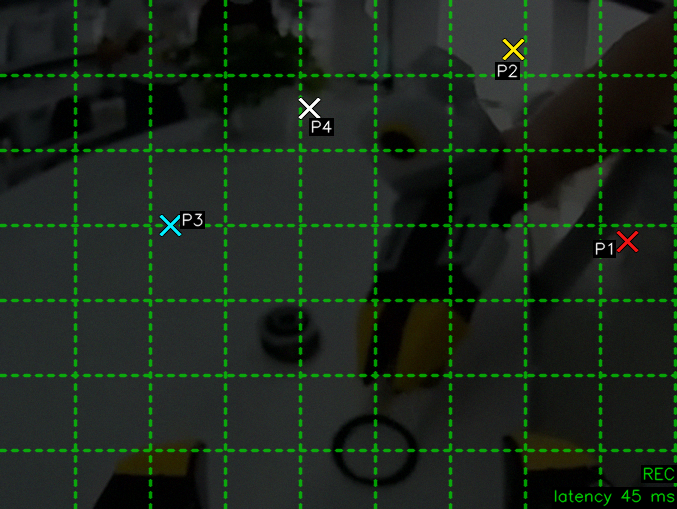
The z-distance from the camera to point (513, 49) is 4008 mm.
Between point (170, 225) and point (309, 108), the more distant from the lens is point (309, 108).
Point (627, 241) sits 240 mm from the camera.
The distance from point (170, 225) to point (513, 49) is 5177 mm.
